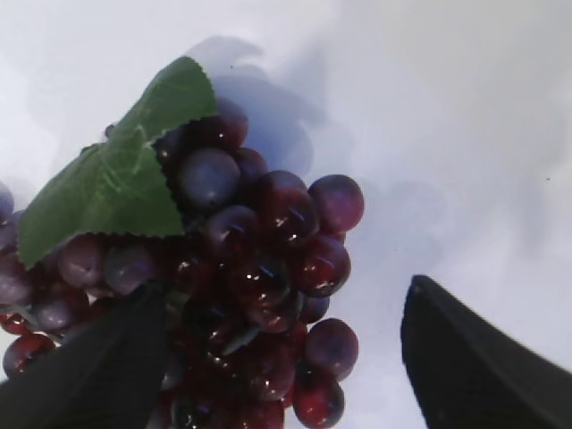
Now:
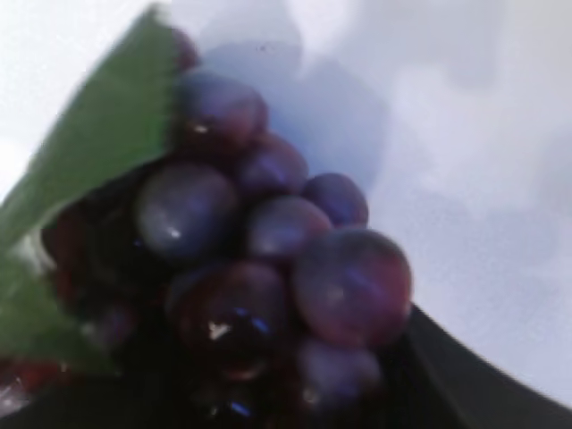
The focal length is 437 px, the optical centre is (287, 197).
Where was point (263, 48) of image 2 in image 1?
[232, 66]
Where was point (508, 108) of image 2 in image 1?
[398, 105]
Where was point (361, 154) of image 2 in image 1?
[303, 138]
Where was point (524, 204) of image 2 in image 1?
[416, 171]
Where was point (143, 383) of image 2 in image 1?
on the gripper
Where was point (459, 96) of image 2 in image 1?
[366, 97]
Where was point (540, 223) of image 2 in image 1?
[428, 185]
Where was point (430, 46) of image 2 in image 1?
[344, 64]
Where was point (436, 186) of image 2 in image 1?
[356, 160]
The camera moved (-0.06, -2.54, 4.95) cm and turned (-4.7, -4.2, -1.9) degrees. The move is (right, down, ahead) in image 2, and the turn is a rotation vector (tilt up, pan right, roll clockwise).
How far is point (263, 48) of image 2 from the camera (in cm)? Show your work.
Same point in image 1: (232, 66)
Lens distortion: small
Without the rotation = (232, 66) rotated by (4.7, 4.2, 1.9) degrees = (268, 26)
Disparity in y = 26 - 48 = -22 px
Pixels from centre = 26 - 197 = -171 px
Depth = (focal length * move down - pixels from centre * move ahead) / disparity = (437 * (-2.54) - (-171) * 4.95) / (-22) = (-1109.98 - (-846.45)) / (-22) = -263.53 / (-22) = 12.0 cm
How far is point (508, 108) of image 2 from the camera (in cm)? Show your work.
Same point in image 1: (398, 105)
Lens distortion: small
Without the rotation = (398, 105) rotated by (4.7, 4.2, 1.9) degrees = (439, 69)
Disparity in x = 439 - 508 = -69 px
Pixels from centre = 439 - 287 = 152 px
Depth = (focal length * move right - pixels from centre * move ahead) / disparity = (437 * (-0.06) - 152 * 4.95) / (-69) = (-26.22 - 752.4) / (-69) = -778.62 / (-69) = 11.3 cm
